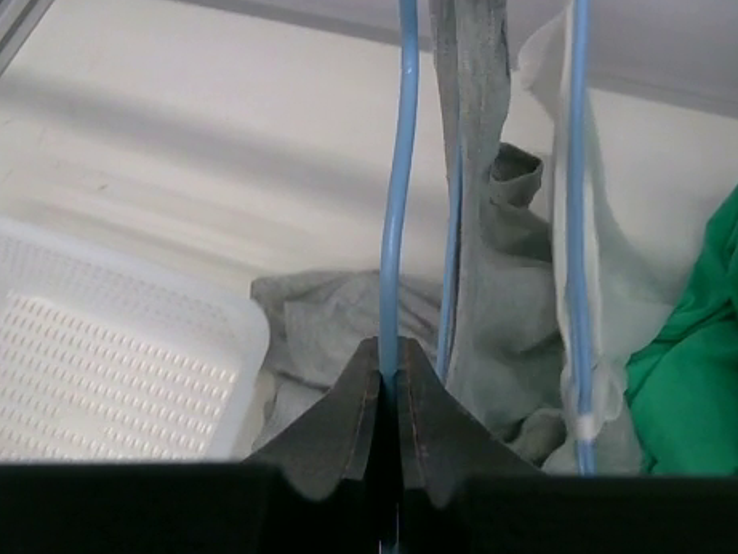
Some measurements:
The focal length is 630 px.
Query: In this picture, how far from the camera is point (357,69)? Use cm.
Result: 68.4
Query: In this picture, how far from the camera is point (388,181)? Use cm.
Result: 62.2
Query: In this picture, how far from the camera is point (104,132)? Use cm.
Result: 69.5
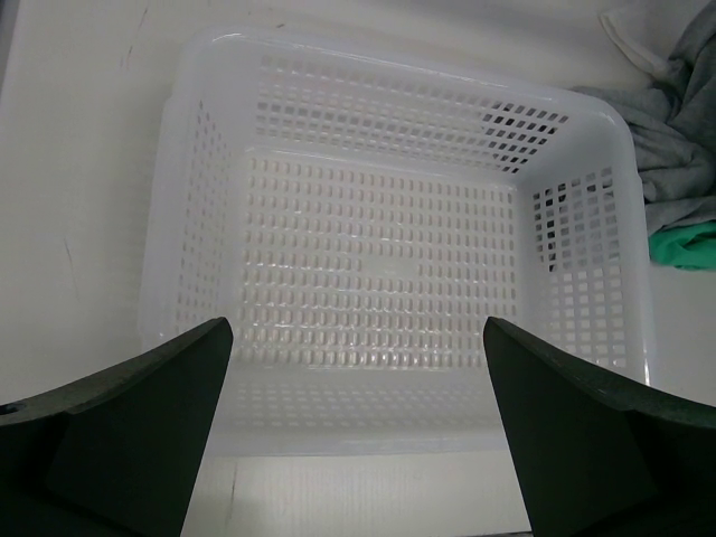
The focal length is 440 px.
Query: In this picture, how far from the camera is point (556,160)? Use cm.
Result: 39.4
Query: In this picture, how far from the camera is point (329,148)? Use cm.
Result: 37.8
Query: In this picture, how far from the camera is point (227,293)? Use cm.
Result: 34.3
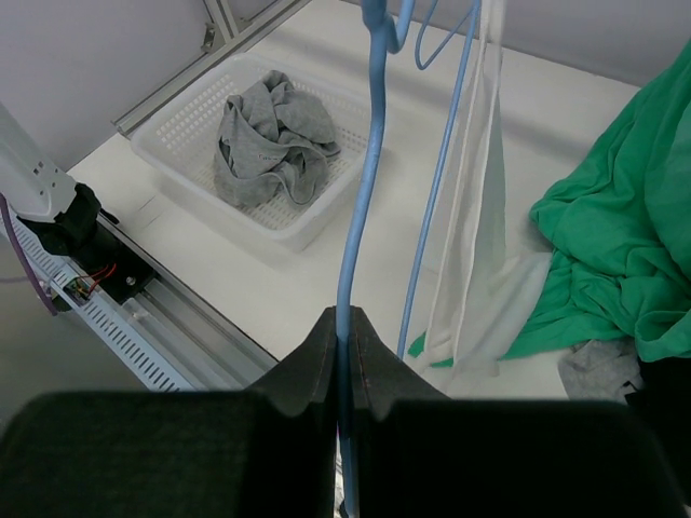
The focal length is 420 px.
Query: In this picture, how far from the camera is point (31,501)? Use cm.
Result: 2.9
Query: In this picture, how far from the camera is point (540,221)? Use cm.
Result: 52.4
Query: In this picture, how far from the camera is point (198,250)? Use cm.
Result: 64.4
